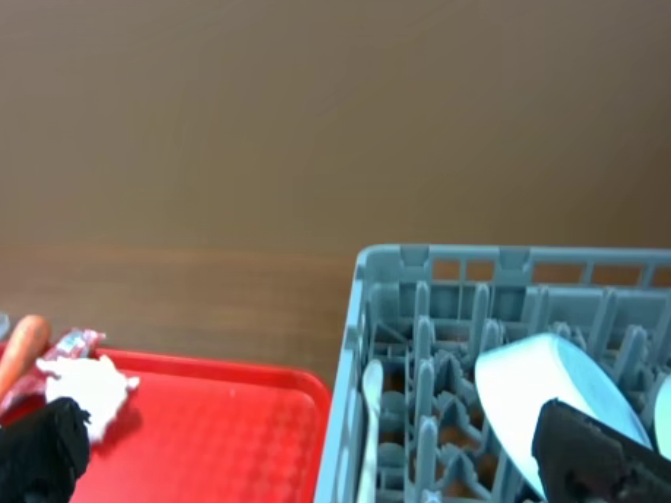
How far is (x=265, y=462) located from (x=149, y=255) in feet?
1.436

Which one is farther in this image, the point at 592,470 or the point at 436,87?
the point at 436,87

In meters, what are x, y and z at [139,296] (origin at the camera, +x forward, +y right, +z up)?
(0.620, -0.263, -0.060)

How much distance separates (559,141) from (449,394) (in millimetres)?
345

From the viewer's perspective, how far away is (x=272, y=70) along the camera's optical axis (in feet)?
1.908

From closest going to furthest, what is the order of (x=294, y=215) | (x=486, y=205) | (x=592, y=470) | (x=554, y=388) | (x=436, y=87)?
(x=592, y=470) < (x=554, y=388) < (x=436, y=87) < (x=486, y=205) < (x=294, y=215)

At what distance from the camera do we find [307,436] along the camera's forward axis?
408 millimetres

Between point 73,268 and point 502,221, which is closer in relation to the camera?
point 502,221

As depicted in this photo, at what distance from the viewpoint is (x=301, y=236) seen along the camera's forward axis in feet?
2.241

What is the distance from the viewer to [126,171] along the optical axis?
0.679 m

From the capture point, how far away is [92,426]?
15.59 inches

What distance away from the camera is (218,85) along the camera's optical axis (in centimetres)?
59.9

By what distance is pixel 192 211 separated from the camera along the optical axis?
0.694 metres

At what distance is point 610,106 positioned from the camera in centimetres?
54.5

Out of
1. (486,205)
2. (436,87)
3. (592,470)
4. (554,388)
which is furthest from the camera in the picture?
(486,205)

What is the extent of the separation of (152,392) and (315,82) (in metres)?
0.399

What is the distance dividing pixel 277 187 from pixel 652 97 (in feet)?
1.487

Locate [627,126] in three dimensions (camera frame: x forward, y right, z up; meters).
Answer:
(0.552, 0.331, 0.142)

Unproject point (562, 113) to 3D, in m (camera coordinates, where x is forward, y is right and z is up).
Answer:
(0.555, 0.259, 0.159)

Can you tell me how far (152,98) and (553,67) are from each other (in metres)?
0.494

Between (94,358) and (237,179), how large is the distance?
29.8cm

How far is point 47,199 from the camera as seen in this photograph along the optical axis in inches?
28.58

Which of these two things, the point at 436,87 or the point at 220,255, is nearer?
the point at 436,87
